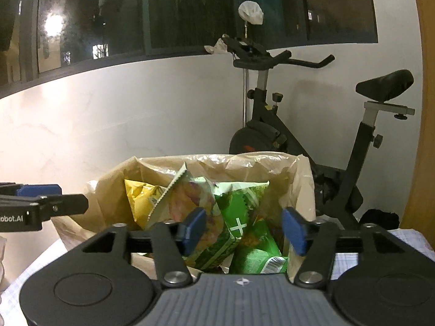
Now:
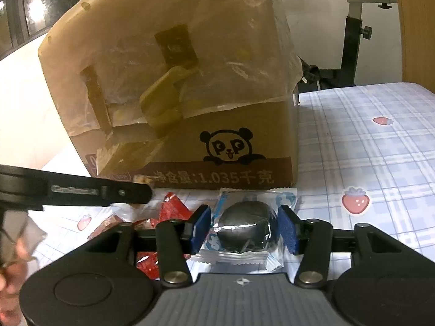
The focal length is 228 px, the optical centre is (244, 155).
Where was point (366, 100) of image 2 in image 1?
hidden
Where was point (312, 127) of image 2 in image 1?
hidden
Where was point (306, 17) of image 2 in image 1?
[318, 103]
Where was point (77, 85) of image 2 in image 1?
hidden
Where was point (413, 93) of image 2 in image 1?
hidden
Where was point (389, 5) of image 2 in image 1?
[405, 116]
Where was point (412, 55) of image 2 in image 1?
[417, 200]
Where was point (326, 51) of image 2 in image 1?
[332, 141]
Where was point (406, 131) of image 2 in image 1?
hidden
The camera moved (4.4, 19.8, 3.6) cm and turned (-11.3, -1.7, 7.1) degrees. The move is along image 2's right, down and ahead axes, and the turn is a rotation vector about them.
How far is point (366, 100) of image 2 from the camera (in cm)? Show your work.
Same point in image 1: hidden, so can't triangulate
Depth by eye ≈ 32.5 cm
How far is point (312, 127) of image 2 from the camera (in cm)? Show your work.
Same point in image 1: hidden, so can't triangulate
Depth by eye ≈ 28.6 cm
